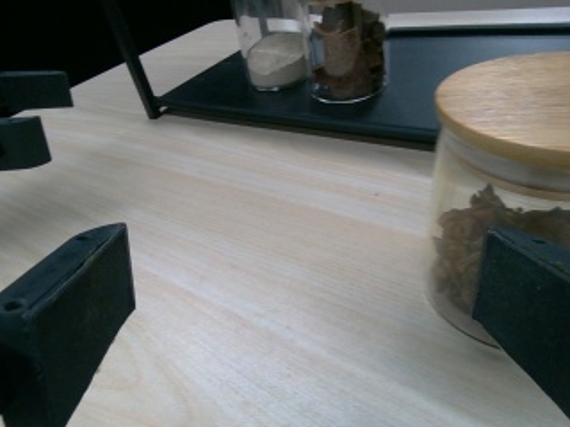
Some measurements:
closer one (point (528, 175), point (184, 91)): Point (528, 175).
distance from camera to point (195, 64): 48.6 cm.
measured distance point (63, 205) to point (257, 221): 15.2 cm.
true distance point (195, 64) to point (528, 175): 46.0 cm.
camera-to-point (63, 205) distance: 27.0 cm.
